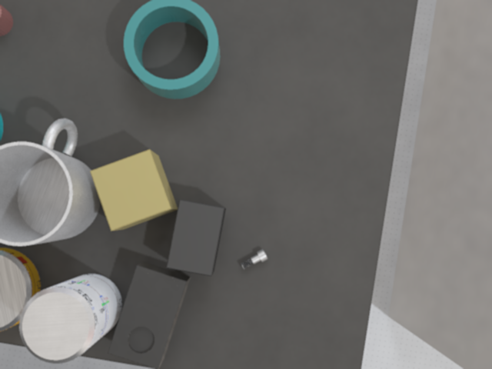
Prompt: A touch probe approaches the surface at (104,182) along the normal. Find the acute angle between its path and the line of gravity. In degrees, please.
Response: ~0°

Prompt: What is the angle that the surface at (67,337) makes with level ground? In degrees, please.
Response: ~0°

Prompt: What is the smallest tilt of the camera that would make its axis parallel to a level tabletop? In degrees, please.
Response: ~87°

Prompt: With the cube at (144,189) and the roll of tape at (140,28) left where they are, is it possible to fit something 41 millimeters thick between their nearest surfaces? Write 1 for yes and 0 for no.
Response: 1

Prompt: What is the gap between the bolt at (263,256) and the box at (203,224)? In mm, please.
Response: ~27 millimeters

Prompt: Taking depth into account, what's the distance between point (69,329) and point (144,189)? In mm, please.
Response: ~147 millimeters

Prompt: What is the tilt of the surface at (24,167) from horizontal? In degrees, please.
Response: ~89°

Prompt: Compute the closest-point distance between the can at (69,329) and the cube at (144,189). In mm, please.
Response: ~54 millimeters

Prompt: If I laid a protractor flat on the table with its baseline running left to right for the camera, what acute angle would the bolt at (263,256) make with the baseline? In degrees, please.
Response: ~28°

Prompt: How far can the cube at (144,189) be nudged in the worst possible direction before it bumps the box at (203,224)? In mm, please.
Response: ~6 millimeters

